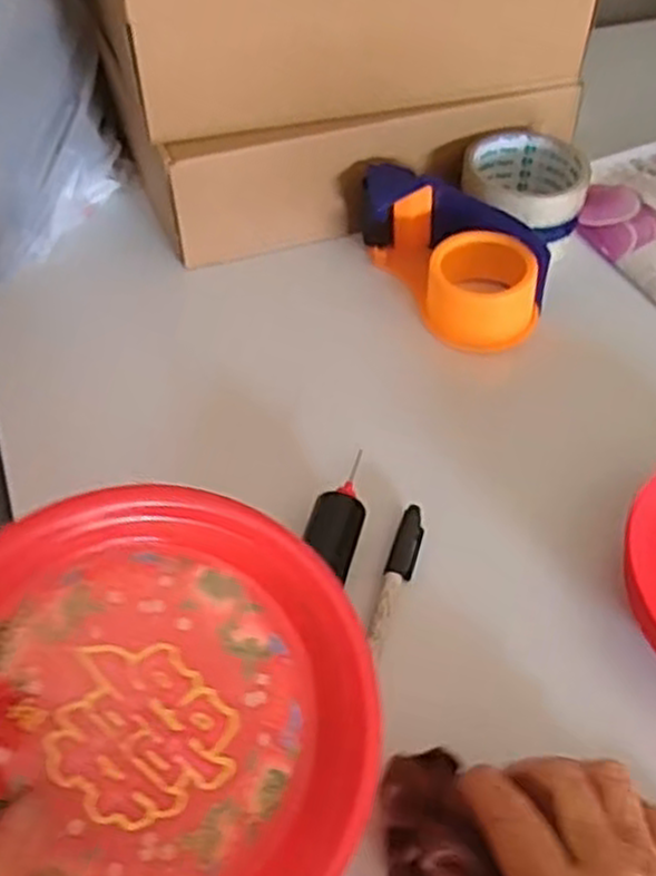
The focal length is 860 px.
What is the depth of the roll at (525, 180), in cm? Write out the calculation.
Edges: (460, 179), (590, 179)
Physical size: about 9.4 cm
Size in the image = 590 - 460 = 130 px
Distance from the camera = focal length * physical size / size in the image = 860 * 9.4 / 130 = 62.2 cm
